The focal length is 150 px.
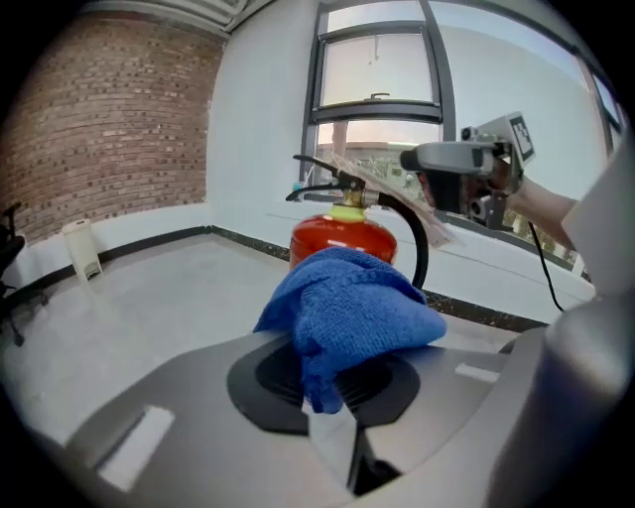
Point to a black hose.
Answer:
(422, 248)

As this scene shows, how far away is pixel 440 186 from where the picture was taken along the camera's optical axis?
0.159 meters

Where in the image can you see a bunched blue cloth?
(341,308)

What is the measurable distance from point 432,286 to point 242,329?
81.7 cm

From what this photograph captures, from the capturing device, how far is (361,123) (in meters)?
0.829

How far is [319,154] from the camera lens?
1.051 metres

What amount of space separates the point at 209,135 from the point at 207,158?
0.257 metres

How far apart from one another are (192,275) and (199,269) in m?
0.073

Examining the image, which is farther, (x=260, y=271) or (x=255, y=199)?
(x=255, y=199)

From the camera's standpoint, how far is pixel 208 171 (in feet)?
4.231

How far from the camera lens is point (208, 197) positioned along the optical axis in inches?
54.89

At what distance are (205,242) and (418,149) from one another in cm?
156.8

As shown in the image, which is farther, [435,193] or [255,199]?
[255,199]

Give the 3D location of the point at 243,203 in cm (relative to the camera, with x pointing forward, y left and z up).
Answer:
(109.0, 57.3, 37.6)

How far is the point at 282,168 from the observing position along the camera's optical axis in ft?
2.928

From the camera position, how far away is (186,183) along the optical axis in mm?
1181

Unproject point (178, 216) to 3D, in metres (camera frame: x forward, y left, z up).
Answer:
(1.194, 1.411, 0.355)

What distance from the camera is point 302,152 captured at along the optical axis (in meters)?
0.979

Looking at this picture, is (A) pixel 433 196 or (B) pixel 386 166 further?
(B) pixel 386 166
